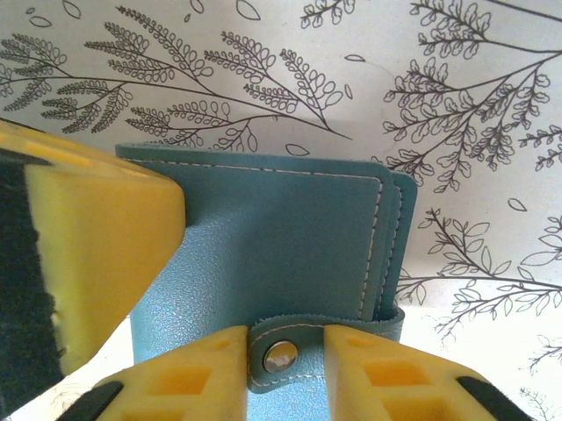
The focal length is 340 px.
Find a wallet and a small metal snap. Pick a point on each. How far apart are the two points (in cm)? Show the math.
Wallet: at (291, 249), depth ≈ 8.5 cm
Small metal snap: at (282, 354), depth ≈ 8.8 cm
Gap in the image plane ≈ 2.8 cm
Depth gap = 8.8 − 8.5 = 0.3 cm
Total distance = √(gap in the image plane² + depth gap²) = √(2.8² + 0.3²) = 2.8 cm
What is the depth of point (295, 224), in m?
0.084
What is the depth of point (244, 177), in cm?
8.2
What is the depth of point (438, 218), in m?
0.096
